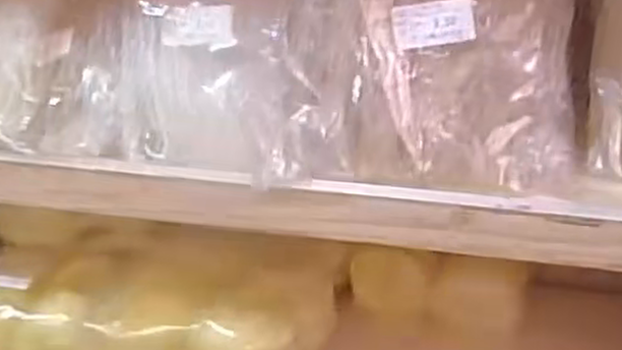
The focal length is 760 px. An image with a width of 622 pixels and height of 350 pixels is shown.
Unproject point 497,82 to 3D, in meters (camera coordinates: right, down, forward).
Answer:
(0.134, -0.066, 0.531)

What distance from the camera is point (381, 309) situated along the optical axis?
842 mm

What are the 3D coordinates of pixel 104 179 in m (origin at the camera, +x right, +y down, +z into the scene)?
(-0.158, 0.003, 0.634)

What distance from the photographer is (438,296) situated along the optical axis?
2.704 feet

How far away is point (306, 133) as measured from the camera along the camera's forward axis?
565 millimetres

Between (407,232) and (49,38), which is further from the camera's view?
(49,38)

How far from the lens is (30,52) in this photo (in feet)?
2.183

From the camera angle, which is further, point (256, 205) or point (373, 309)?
point (373, 309)

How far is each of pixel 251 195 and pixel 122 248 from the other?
0.344m

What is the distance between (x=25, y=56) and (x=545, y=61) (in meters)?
0.417

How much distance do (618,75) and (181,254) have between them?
0.497 meters

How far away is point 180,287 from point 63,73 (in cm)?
23.7

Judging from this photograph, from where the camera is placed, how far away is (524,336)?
79.3 centimetres

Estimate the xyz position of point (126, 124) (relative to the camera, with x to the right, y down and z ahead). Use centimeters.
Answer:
(-14.3, -4.1, 64.1)

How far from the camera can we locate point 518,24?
1.710ft

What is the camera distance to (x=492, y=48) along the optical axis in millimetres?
526

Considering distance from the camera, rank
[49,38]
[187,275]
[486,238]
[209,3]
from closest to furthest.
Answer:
[486,238], [209,3], [49,38], [187,275]

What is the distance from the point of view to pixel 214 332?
71.0cm

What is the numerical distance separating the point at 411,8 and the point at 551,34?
0.104 meters

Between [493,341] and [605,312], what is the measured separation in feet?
0.403

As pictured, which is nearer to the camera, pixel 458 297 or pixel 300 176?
pixel 300 176

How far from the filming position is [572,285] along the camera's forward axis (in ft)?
2.554

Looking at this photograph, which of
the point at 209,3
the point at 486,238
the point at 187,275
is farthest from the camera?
the point at 187,275
